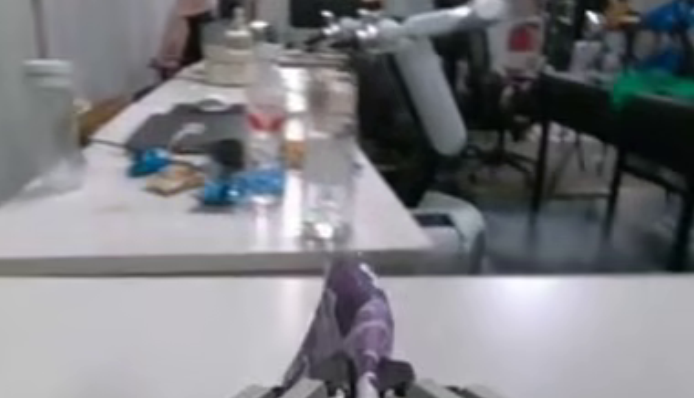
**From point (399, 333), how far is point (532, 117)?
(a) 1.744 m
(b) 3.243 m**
(b) 3.243 m

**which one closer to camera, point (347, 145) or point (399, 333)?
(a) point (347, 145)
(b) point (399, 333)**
(b) point (399, 333)

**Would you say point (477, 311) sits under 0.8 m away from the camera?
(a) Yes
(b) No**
(a) Yes

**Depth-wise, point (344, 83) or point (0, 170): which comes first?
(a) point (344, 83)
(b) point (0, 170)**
(a) point (344, 83)

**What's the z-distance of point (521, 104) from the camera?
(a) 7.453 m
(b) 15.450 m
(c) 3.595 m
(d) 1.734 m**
(c) 3.595 m

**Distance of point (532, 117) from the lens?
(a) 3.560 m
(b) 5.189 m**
(a) 3.560 m

